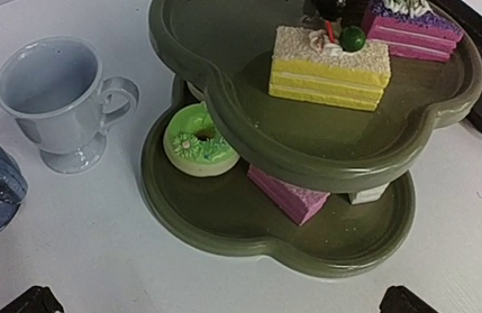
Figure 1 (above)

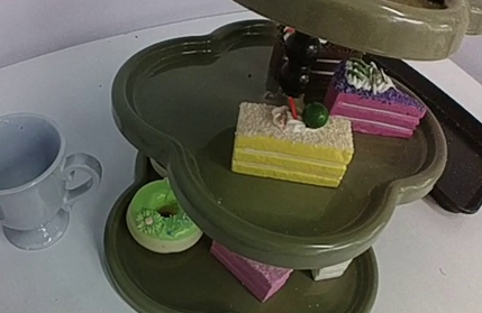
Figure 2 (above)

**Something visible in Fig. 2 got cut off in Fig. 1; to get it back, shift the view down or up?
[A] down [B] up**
B

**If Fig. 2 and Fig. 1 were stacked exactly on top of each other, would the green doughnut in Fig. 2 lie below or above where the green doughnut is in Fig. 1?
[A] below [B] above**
A

